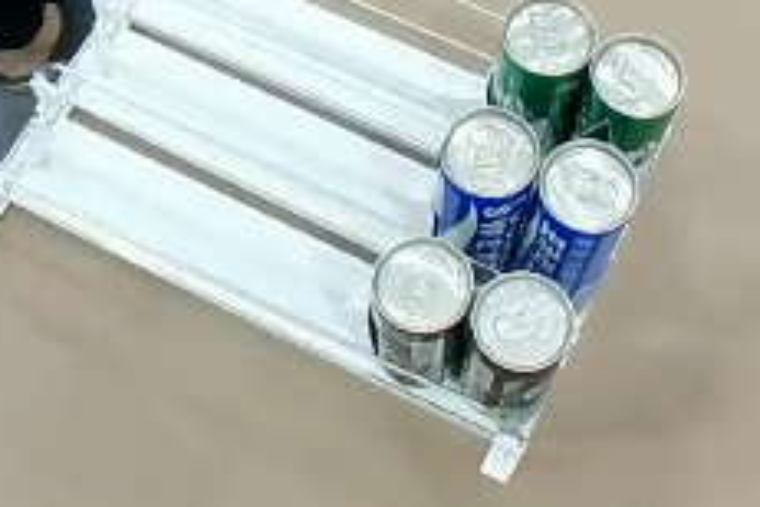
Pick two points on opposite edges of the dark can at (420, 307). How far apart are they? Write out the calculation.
Physical size: about 4.8 cm
Edges: (372, 296), (465, 317)
Size in pixels = sqrt((465 - 372)^2 + (317 - 296)^2) = 95 px
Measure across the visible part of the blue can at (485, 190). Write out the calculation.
Physical size: about 4.7 cm
Edges: (439, 184), (530, 197)
Size in pixels = sqrt((530 - 439)^2 + (197 - 184)^2) = 92 px
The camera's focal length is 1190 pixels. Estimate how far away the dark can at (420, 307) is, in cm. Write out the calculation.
Distance from the camera = focal length * physical size / size in pixels = 1190 * 4.8 / 95 = 60.1 cm
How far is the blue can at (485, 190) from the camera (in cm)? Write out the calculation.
Distance from the camera = focal length * physical size / size in pixels = 1190 * 4.7 / 92 = 60.8 cm
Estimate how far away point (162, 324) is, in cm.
71.9
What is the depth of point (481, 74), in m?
0.771
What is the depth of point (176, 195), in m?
0.747
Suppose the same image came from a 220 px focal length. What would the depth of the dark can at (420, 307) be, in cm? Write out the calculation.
Distance from the camera = focal length * physical size / size in pixels = 220 * 4.8 / 95 = 11.1 cm
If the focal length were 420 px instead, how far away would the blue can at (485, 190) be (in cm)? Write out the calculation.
Distance from the camera = focal length * physical size / size in pixels = 420 * 4.7 / 92 = 21.5 cm
